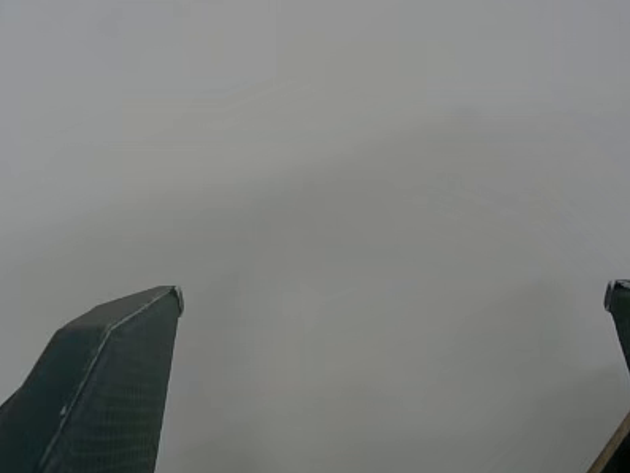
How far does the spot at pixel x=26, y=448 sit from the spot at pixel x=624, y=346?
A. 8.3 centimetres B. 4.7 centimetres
A
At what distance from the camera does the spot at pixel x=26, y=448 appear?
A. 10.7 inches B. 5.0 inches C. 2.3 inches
C
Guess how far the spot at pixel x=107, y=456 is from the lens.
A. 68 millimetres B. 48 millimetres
A
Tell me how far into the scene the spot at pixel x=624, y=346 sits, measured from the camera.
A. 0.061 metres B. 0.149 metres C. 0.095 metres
C
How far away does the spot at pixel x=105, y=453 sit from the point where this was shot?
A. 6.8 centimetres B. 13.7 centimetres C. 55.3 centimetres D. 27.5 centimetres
A
